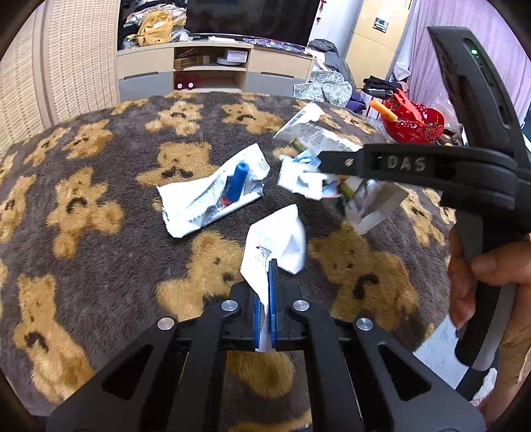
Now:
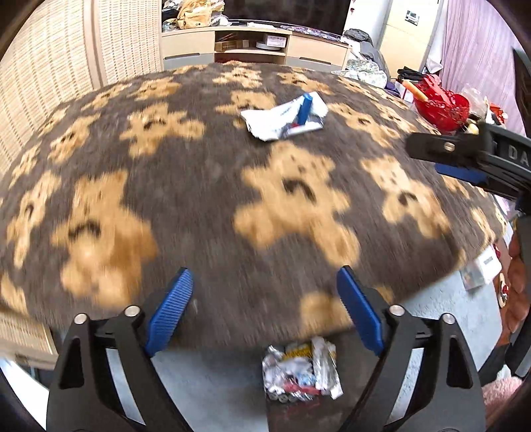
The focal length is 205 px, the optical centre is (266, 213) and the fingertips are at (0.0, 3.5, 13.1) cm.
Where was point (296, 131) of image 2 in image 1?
[225, 212]
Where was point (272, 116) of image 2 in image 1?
[193, 196]
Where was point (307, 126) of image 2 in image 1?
[241, 200]
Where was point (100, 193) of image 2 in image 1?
[37, 300]
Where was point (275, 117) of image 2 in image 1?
[196, 199]
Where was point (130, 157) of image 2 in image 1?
[54, 256]
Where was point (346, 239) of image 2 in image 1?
[277, 366]
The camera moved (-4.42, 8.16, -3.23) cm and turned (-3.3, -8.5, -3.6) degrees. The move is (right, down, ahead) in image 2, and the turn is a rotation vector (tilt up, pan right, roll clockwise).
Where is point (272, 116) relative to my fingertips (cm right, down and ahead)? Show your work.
Match in image 1: (193, 196)
Lens distortion: too large to triangulate
Estimated depth ~ 21.0 cm
Right of the camera ~ 0.7 cm
Down from the camera ~ -10.9 cm
Offset = (right, down, depth) - fingertips = (0.7, -10.9, 21.0) - (0.0, 3.5, 13.1) = (0.7, -14.4, 7.9) cm
Is that point where the fingertips would close? no
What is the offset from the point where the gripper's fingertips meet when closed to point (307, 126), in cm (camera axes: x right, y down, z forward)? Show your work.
Match in image 1: (241, 200)
Lens distortion: too large to triangulate
Estimated depth ~ 22.7 cm
Right of the camera ~ 5.0 cm
Down from the camera ~ -10.5 cm
Offset = (right, down, depth) - fingertips = (5.0, -10.5, 22.7) - (0.0, 3.5, 13.1) = (5.0, -14.0, 9.6) cm
Is that point where the fingertips would close? no
